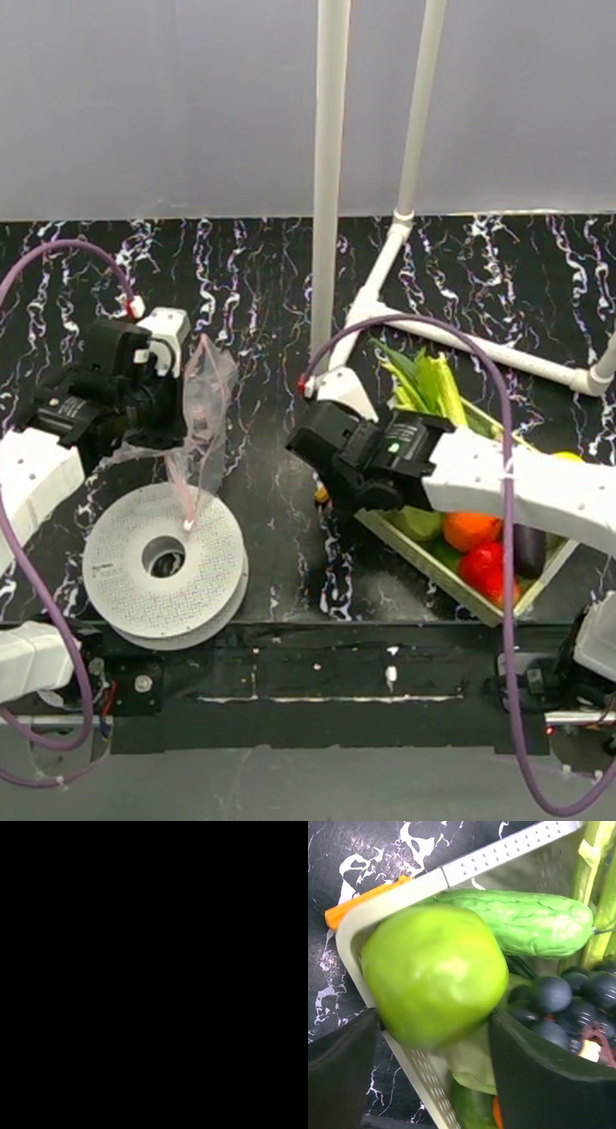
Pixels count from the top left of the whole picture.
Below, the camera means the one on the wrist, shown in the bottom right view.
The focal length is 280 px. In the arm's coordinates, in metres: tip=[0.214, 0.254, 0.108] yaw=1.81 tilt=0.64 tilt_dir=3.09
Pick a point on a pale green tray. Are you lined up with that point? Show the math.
Pale green tray: at (510, 850)
Going straight down, the gripper lands at: (432, 1013)
Error right in the image ≈ 0.044 m
Error up in the image ≈ 0.084 m
Image right, in the arm's axes = (cos(yaw), sin(yaw)) = (cos(1.81), sin(1.81)) = (-0.237, 0.972)
Image up, in the arm's axes = (-sin(yaw), cos(yaw)) = (-0.972, -0.237)
Move = error right · image right + error up · image up = 0.044 · (-0.237, 0.972) + 0.084 · (-0.972, -0.237) = (-0.092, 0.023) m
Target = tip + move = (0.214, 0.254) + (-0.092, 0.023) = (0.122, 0.277) m
Length of the move = √((-0.092)² + 0.023²) = 0.095 m
Lined up (within 0.02 m)? 0.095 ≥ 0.02, so no
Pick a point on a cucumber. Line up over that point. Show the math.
Cucumber: at (522, 920)
Going straight down, the gripper lands at: (432, 1013)
Error right in the image ≈ 0.056 m
Error up in the image ≈ 0.048 m
Image right, in the arm's axes = (cos(yaw), sin(yaw)) = (cos(1.81), sin(1.81)) = (-0.237, 0.972)
Image up, in the arm's axes = (-sin(yaw), cos(yaw)) = (-0.972, -0.237)
Move = error right · image right + error up · image up = 0.056 · (-0.237, 0.972) + 0.048 · (-0.972, -0.237) = (-0.060, 0.043) m
Target = tip + move = (0.214, 0.254) + (-0.060, 0.043) = (0.154, 0.297) m
Length of the move = √((-0.060)² + 0.043²) = 0.074 m
Lined up to begin with (within 0.02 m)? 0.074 ≥ 0.02, so no
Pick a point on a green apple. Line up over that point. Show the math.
Green apple: at (435, 976)
Going straight down, the gripper lands at: (432, 1013)
Error right in the image ≈ -0.004 m
Error up in the image ≈ 0.029 m
Image right, in the arm's axes = (cos(yaw), sin(yaw)) = (cos(1.81), sin(1.81)) = (-0.237, 0.972)
Image up, in the arm's axes = (-sin(yaw), cos(yaw)) = (-0.972, -0.237)
Move = error right · image right + error up · image up = -0.004 · (-0.237, 0.972) + 0.029 · (-0.972, -0.237) = (-0.027, -0.011) m
Target = tip + move = (0.214, 0.254) + (-0.027, -0.011) = (0.187, 0.243) m
Length of the move = √((-0.027)² + (-0.011)²) = 0.029 m
Lined up to begin with (within 0.02 m)? 0.029 ≥ 0.02, so no
